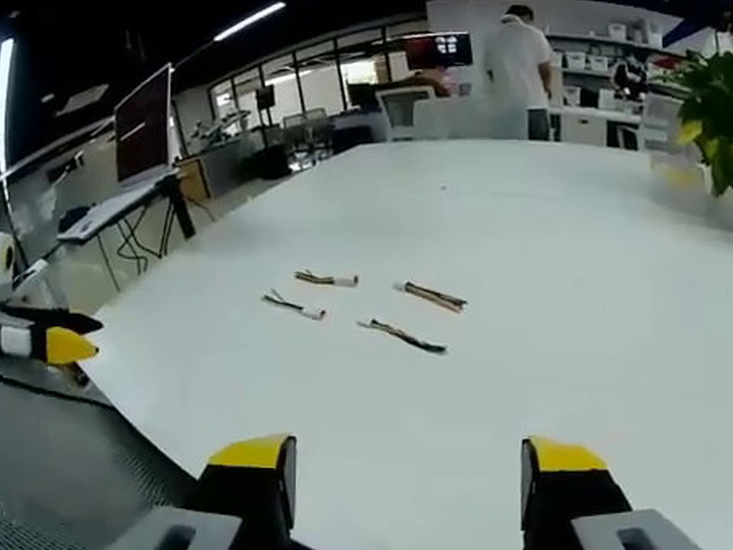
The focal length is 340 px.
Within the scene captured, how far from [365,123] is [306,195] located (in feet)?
13.193

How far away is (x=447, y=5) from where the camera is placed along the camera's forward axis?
4.025m

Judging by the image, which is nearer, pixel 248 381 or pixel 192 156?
pixel 248 381

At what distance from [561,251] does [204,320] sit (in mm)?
440

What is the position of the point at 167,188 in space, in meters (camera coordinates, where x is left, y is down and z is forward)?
(0.427, -0.186, 0.623)

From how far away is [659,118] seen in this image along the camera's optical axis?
67.98 inches

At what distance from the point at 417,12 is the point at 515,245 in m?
5.878

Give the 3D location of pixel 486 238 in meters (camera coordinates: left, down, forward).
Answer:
(-0.154, -0.048, 0.420)

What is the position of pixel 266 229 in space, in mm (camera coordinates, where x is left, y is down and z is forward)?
(188, -86, 615)

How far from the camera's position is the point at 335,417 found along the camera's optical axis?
230mm

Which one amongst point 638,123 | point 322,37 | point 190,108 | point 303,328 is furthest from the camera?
point 190,108

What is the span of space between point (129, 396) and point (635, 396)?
0.462 meters

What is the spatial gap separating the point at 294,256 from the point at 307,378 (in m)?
0.245

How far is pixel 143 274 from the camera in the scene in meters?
0.579

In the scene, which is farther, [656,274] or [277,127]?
[277,127]

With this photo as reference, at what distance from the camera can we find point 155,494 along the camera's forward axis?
18.7 centimetres

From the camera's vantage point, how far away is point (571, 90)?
4.191 meters

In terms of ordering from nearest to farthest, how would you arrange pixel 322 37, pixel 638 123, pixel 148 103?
pixel 148 103, pixel 638 123, pixel 322 37

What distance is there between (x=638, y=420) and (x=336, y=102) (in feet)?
20.252

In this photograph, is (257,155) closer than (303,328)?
No

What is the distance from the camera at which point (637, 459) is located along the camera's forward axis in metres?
0.138

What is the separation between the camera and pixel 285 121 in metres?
5.282

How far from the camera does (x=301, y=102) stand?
18.205 feet
